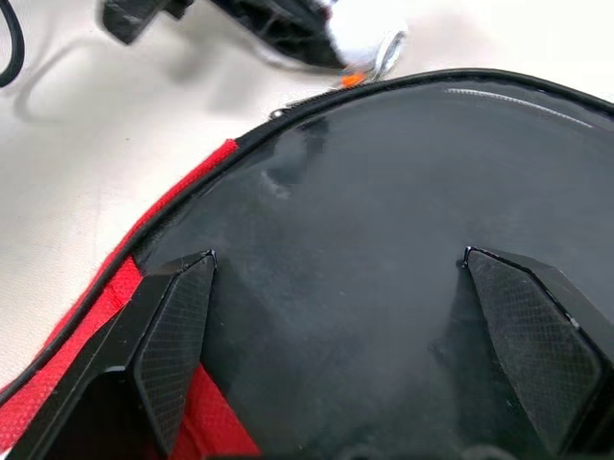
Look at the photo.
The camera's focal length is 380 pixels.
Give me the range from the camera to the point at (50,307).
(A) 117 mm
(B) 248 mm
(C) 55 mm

A

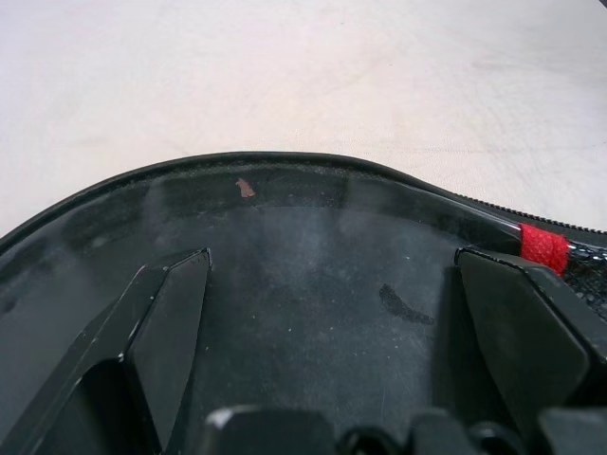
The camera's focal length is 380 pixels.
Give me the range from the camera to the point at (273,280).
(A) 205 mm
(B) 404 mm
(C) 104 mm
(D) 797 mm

C

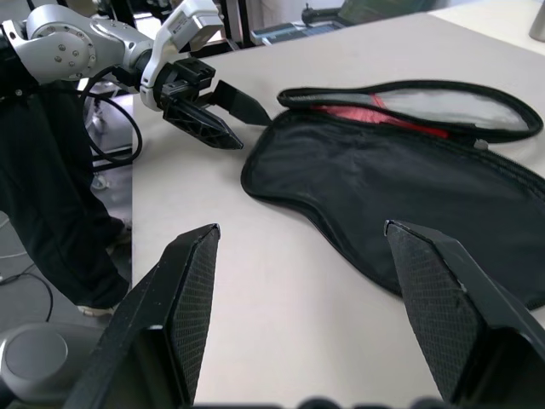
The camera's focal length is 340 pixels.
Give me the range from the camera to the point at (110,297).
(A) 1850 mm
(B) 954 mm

B

